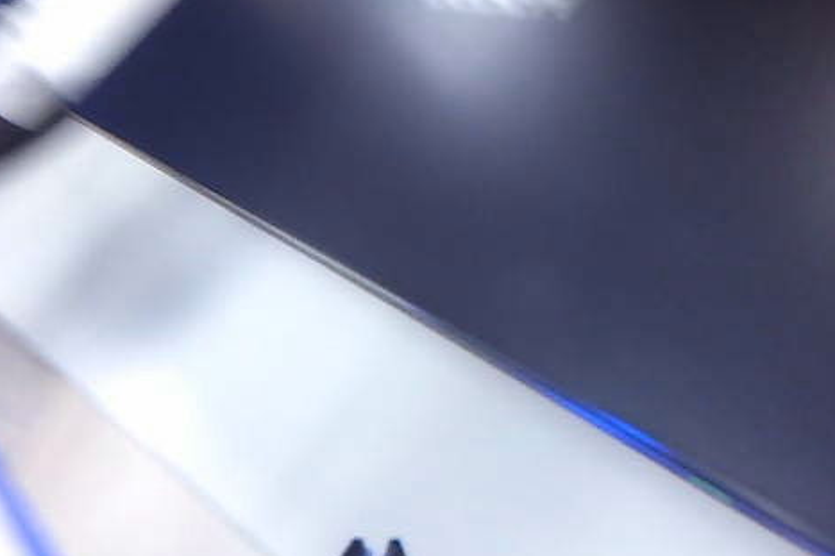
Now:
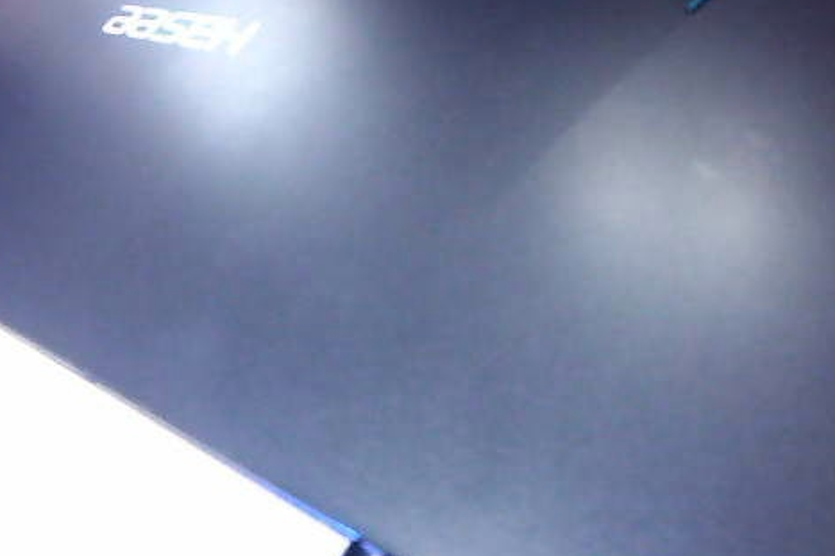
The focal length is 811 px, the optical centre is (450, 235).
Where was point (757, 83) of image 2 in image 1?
out of view
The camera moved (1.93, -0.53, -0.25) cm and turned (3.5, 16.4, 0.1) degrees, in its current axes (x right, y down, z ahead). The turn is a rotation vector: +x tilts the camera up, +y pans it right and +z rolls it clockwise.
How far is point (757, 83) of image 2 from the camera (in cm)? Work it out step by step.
In image 1: out of view, so can't triangulate
Depth by eye ≈ 12.1 cm
